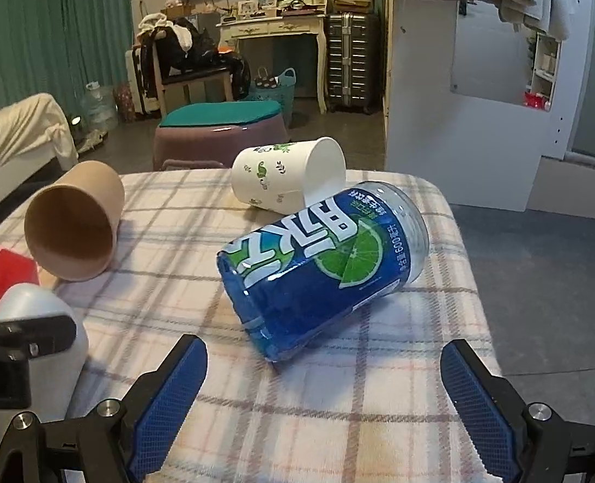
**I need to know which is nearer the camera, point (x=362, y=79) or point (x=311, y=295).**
point (x=311, y=295)

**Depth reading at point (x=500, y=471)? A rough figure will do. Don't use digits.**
two inches

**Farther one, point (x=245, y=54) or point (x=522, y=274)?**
point (x=245, y=54)

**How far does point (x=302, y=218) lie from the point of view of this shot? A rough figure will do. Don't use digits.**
seven inches

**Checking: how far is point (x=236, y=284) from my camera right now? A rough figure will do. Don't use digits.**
six inches

